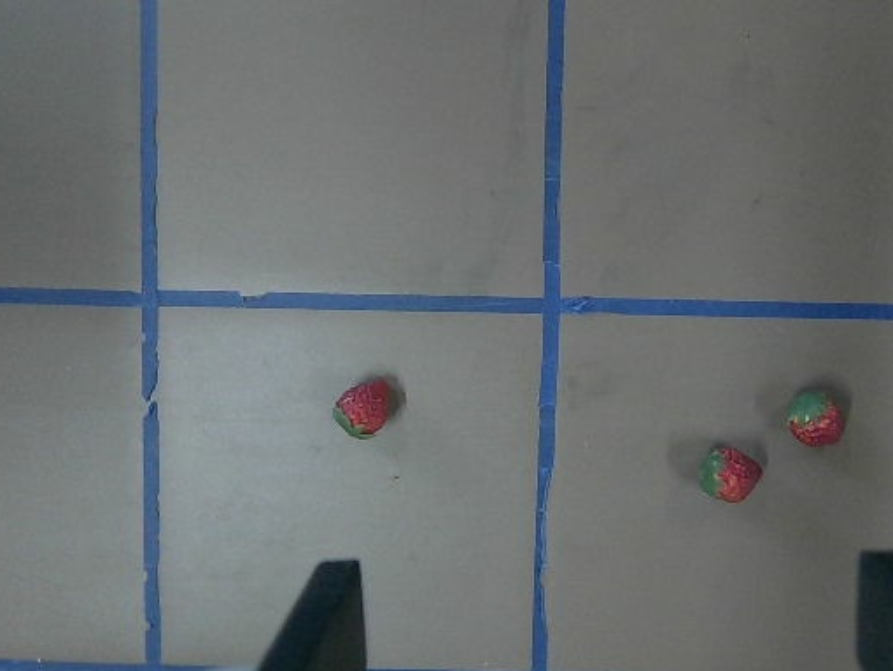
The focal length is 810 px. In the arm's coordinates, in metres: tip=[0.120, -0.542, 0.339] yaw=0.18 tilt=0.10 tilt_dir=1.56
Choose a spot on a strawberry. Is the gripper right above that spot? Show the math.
Strawberry: at (363, 407)
Spot straight below the gripper: (560, 372)
Gap right in the image ≈ -0.114 m
Gap up in the image ≈ -0.015 m
Image right, in the arm's axes = (cos(yaw), sin(yaw)) = (cos(0.18), sin(0.18)) = (0.984, 0.179)
Image up, in the arm's axes = (-sin(yaw), cos(yaw)) = (-0.179, 0.984)
Move = gap right × image right + gap up × image up = -0.114 × (0.984, 0.179) + (-0.015) × (-0.179, 0.984) = (-0.109, -0.035) m
New position = tip + move = (0.120, -0.542) + (-0.109, -0.035) = (0.011, -0.577) m
Length of the move = √((-0.109)² + (-0.035)²) = 0.114 m
Lined up (within 0.02 m)? 0.114 ≥ 0.02, so no
